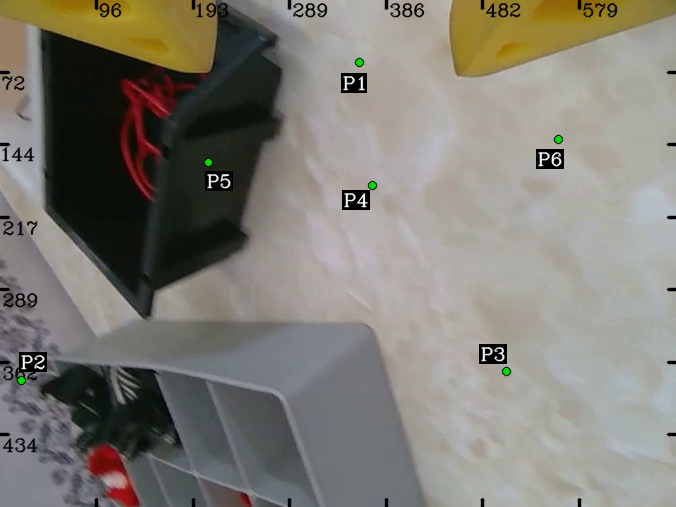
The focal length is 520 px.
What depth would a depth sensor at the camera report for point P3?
roughly 27 centimetres
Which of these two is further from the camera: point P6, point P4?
point P4
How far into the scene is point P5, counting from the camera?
roughly 28 centimetres
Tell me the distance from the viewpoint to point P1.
roughly 26 centimetres
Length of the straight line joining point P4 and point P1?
roughly 6 centimetres
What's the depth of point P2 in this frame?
roughly 54 centimetres
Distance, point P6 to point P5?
roughly 17 centimetres
